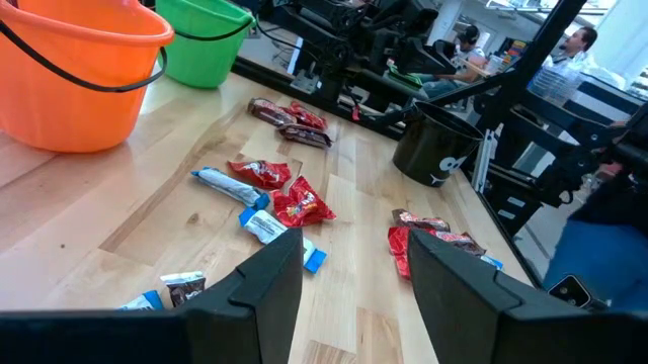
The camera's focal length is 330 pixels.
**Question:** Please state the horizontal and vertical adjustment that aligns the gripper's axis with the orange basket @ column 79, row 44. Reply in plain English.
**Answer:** 20 centimetres to the left and 7 centimetres up, then it's aligned.

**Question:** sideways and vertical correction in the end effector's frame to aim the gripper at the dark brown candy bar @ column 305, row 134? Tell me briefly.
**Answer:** It's 5 centimetres to the left and 5 centimetres down.

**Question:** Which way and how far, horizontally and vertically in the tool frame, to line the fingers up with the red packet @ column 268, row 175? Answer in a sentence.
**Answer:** Move the gripper 8 centimetres to the left and 7 centimetres down.

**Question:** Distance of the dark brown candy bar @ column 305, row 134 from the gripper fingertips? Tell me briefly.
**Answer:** 45 centimetres in a straight line.

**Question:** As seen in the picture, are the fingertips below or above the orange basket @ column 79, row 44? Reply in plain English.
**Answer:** The fingertips appear below the orange basket @ column 79, row 44 in the picture.

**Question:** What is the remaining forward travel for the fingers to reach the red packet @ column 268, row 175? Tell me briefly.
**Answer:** Roughly 28 centimetres.

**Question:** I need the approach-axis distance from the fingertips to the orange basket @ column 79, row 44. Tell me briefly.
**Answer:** I'd say 17 centimetres.

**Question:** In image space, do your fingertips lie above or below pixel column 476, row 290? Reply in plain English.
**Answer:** In the image, the fingertips are above pixel column 476, row 290.

